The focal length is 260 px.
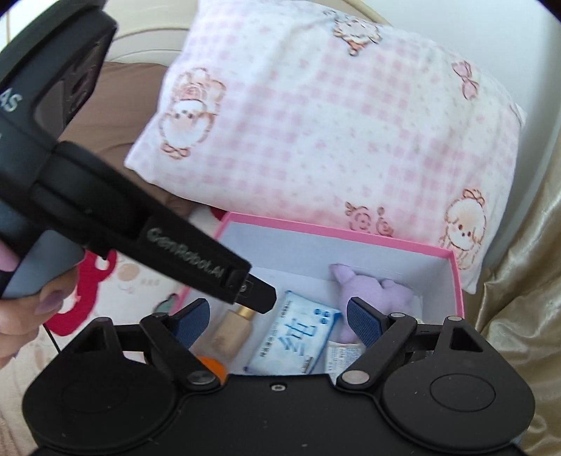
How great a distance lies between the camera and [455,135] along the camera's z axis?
0.301 metres

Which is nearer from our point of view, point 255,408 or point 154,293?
point 255,408

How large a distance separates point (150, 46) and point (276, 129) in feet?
1.438

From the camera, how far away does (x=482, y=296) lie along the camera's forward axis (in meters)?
0.455

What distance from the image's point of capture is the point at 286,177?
37.2 cm

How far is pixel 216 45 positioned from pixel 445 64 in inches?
14.02

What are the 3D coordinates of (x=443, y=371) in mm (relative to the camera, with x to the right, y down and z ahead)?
(43, 33, 52)

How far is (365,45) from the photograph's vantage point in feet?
0.950

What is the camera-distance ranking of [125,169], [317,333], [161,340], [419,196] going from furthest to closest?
[125,169] > [419,196] > [317,333] > [161,340]

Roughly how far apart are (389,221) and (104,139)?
56.5 centimetres

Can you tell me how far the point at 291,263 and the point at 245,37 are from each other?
34.9cm

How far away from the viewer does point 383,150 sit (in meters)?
0.338

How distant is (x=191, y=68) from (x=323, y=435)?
44.5 centimetres

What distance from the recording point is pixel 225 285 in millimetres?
94

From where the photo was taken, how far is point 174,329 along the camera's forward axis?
0.096 meters

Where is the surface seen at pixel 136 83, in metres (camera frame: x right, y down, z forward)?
(-0.301, -0.343, 0.422)

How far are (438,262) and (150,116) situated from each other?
0.525 meters

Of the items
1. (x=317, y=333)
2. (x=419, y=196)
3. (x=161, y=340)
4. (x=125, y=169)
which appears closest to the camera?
(x=161, y=340)

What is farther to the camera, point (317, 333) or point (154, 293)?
point (154, 293)

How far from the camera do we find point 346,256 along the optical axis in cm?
32.0

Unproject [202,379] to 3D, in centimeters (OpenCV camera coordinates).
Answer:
(-1.8, 3.3, 5.6)

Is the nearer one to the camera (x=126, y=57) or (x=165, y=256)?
(x=165, y=256)

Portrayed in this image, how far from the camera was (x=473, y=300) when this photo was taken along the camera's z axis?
46.2 centimetres
